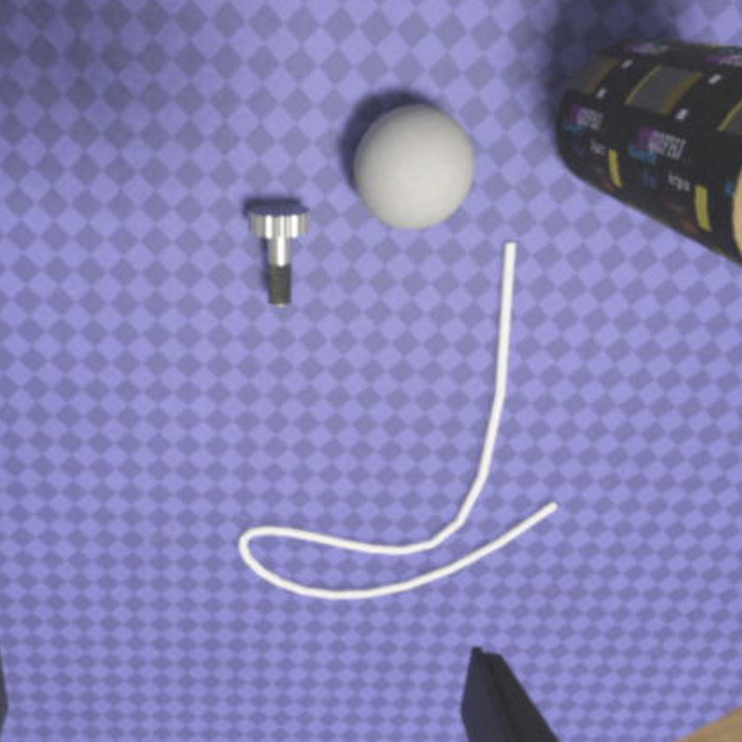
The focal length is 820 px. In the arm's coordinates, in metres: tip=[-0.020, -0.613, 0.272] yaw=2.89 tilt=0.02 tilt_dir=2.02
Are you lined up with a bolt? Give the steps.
Bolt: at (278, 243)
Going straight down, the gripper lands at: (234, 226)
Error right in the image ≈ 0.017 m
Error up in the image ≈ -0.002 m
Image right, in the arm's axes = (cos(yaw), sin(yaw)) = (cos(2.89), sin(2.89)) = (-0.969, 0.249)
Image up, in the arm's axes = (-sin(yaw), cos(yaw)) = (-0.249, -0.969)
Move = error right × image right + error up × image up = 0.017 × (-0.969, 0.249) + (-0.002) × (-0.249, -0.969) = (-0.016, 0.006) m
Goal = tip + move = (-0.020, -0.613) + (-0.016, 0.006) = (-0.036, -0.607) m
Distance to move = √((-0.016)² + 0.006²) = 0.017 m
Lined up (within 0.02 m)? 0.017 < 0.02, so yes
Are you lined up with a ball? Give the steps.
Ball: at (413, 167)
Going straight down, the gripper lands at: (234, 226)
Error right in the image ≈ 0.060 m
Error up in the image ≈ 0.032 m
Image right, in the arm's axes = (cos(yaw), sin(yaw)) = (cos(2.89), sin(2.89)) = (-0.969, 0.249)
Image up, in the arm's axes = (-sin(yaw), cos(yaw)) = (-0.249, -0.969)
Move = error right × image right + error up × image up = 0.060 × (-0.969, 0.249) + 0.032 × (-0.249, -0.969) = (-0.066, -0.016) m
Goal = tip + move = (-0.020, -0.613) + (-0.066, -0.016) = (-0.086, -0.629) m
Distance to move = √((-0.066)² + (-0.016)²) = 0.068 m
Lined up (within 0.02 m)? 0.068 ≥ 0.02, so no
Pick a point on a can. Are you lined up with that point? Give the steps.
Can: at (666, 135)
Going straight down, the gripper lands at: (234, 226)
Error right in the image ≈ 0.119 m
Error up in the image ≈ 0.049 m
Image right, in the arm's axes = (cos(yaw), sin(yaw)) = (cos(2.89), sin(2.89)) = (-0.969, 0.249)
Image up, in the arm's axes = (-sin(yaw), cos(yaw)) = (-0.249, -0.969)
Move = error right × image right + error up × image up = 0.119 × (-0.969, 0.249) + 0.049 × (-0.249, -0.969) = (-0.128, -0.018) m
Goal = tip + move = (-0.020, -0.613) + (-0.128, -0.018) = (-0.148, -0.631) m
Distance to move = √((-0.128)² + (-0.018)²) = 0.129 m
Lined up (within 0.02 m)? 0.129 ≥ 0.02, so no
